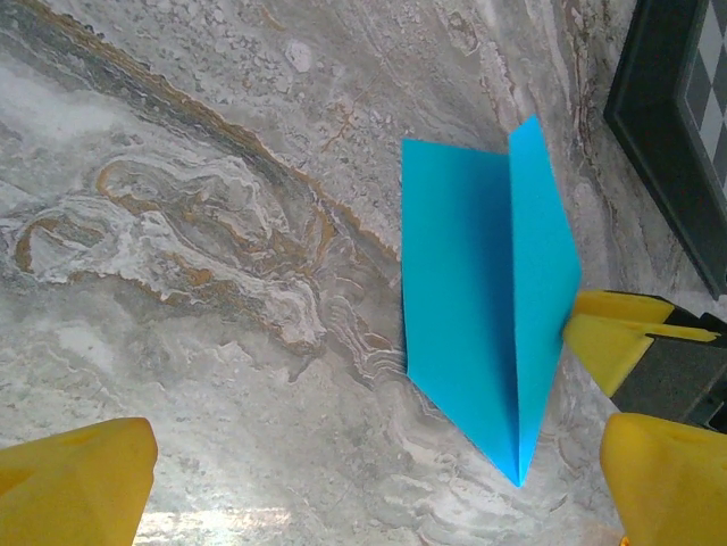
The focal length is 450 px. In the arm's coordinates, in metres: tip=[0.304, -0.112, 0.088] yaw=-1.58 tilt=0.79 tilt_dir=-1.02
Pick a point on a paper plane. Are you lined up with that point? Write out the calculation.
Paper plane: pixel (476, 297)
Where the gripper would land if lowered vertically: (232, 367)
Offset right in the picture ≈ 0.121 m
Offset up in the picture ≈ 0.015 m
Picture right, in the arm's axes = (cos(yaw), sin(yaw)) = (cos(-1.58), sin(-1.58)) = (-0.009, -1.000)
Picture up, in the arm's axes = (-sin(yaw), cos(yaw)) = (1.000, -0.009)
Move = offset right * picture right + offset up * picture up = 0.121 * (-0.009, -1.000) + 0.015 * (1.000, -0.009) = (0.014, -0.121) m
Goal = tip + move = (0.304, -0.112) + (0.014, -0.121) = (0.318, -0.233) m
Distance to move = sqrt(0.014^2 + (-0.121)^2) = 0.122 m
Lined up (within 0.02 m)? 0.122 >= 0.02, so no
